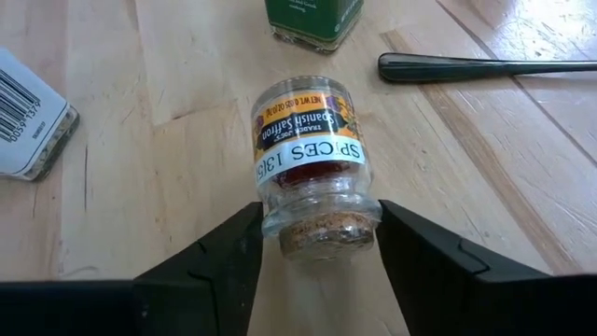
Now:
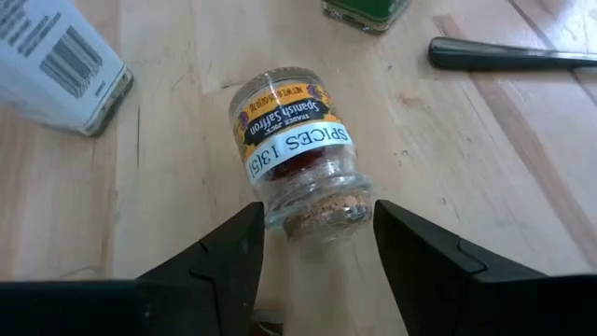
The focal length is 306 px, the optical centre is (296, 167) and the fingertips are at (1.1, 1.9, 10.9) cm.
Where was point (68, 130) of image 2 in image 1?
[5, 176]
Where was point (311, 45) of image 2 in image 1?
[263, 69]
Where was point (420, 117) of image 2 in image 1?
[374, 132]
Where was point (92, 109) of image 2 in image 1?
[31, 152]
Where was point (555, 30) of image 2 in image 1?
[494, 39]
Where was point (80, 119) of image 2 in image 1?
[18, 163]
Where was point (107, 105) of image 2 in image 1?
[50, 147]
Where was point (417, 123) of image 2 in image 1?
[371, 138]
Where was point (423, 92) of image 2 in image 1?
[375, 108]
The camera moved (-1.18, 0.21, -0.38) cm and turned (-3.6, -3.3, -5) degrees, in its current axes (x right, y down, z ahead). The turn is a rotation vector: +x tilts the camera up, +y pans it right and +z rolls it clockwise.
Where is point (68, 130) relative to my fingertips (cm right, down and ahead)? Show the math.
In image 1: (5, 176)
Lens distortion: small
With the camera's turn undone = (5, 176) rotated by (3.6, 3.3, 5) degrees = (37, 133)
Shift in x = 37 - 68 = -31 px
Pixels from centre = 37 - 296 = -259 px
Depth = (focal length · move right - pixels from centre · move ahead) / shift = (306 · (-1.18) - (-259) · (-0.38)) / (-31) = (-361.08 - 98.42) / (-31) = -459.5 / (-31) = 14.8 cm
Right of the camera ≈ -11.2 cm
Down from the camera ≈ -1.8 cm
Offset = (right, down, depth) - fingertips = (-11.2, -1.8, 14.8) - (1.1, 1.9, 10.9) = (-12.3, -3.7, 3.9) cm
Between the fingers? no
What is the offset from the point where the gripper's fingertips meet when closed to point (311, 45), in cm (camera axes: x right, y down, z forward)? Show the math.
In image 1: (263, 69)
Lens distortion: small
With the camera's turn undone = (263, 69) rotated by (3.6, 3.3, 5) degrees = (290, 46)
Shift in x = 290 - 311 = -21 px
Pixels from centre = 290 - 296 = -6 px
Depth = (focal length · move right - pixels from centre · move ahead) / shift = (306 · (-1.18) - (-6) · (-0.38)) / (-21) = (-361.08 - 2.28) / (-21) = -363.36 / (-21) = 17.3 cm
Right of the camera = (x - centre x) · depth / focal length = (311 - 296) · 17.3 / 306 = 0.8 cm
Down from the camera = (y - centre y) · depth / focal length = (45 - 167) · 17.3 / 306 = -6.9 cm
Offset = (right, down, depth) - fingertips = (0.8, -6.9, 17.3) - (1.1, 1.9, 10.9) = (-0.3, -8.8, 6.4) cm
Between the fingers? no
